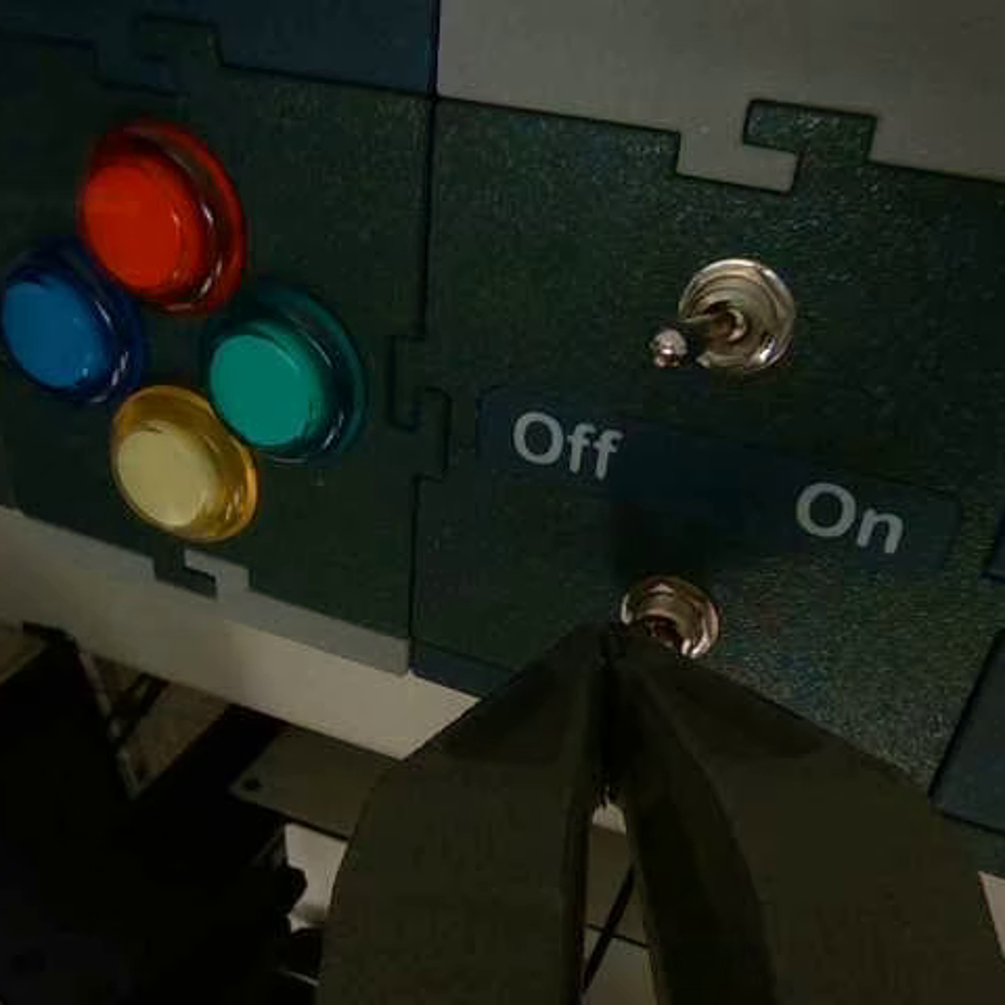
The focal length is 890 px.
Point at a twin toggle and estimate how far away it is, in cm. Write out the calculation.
Pixel: (735, 319)
Edges: (677, 311), (794, 320)
Apparent size = sqrt((794 - 677)^2 + (320 - 311)^2) = 117 px
Actual size ≈ 1.7 cm
Distance = focal length * actual size / apparent size = 890 * 1.7 / 117 = 12.9 cm
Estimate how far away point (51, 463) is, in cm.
19.6
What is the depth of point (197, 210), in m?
0.151
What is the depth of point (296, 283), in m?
0.158
